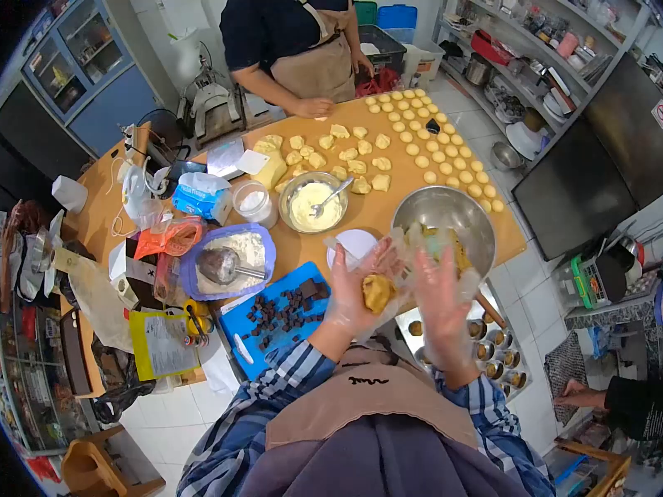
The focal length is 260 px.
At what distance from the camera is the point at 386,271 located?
1.288ft

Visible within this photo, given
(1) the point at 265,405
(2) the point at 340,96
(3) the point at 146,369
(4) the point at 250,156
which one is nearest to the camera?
(1) the point at 265,405

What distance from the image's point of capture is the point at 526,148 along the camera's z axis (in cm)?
134.3

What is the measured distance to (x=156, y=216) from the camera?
2.220ft

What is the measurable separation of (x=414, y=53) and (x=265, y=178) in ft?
6.01

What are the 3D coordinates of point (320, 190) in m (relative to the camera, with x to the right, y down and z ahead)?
(-0.030, -0.154, 0.666)

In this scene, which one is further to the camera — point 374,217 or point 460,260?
point 374,217

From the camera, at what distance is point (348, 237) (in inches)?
23.53

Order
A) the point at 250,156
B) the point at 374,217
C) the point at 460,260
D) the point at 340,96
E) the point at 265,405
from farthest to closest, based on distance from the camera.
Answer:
1. the point at 340,96
2. the point at 250,156
3. the point at 374,217
4. the point at 460,260
5. the point at 265,405

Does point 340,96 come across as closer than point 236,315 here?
No

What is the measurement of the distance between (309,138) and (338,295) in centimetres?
58.9

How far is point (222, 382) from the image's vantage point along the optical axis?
549 millimetres

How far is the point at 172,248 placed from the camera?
0.48m

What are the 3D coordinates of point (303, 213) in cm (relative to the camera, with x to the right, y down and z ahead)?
(-7.4, -9.0, 66.2)

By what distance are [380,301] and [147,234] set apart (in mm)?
519

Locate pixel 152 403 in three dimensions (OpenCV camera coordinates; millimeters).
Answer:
(-1186, 983, 1106)

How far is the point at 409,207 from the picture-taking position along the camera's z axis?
23.97 inches

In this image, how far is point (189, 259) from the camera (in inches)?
23.93

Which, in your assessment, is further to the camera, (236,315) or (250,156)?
(250,156)

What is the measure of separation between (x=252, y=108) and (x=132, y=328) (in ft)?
5.59

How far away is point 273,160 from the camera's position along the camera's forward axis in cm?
71.1

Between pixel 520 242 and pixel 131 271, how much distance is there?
3.397 ft

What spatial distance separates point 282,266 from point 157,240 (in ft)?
1.06
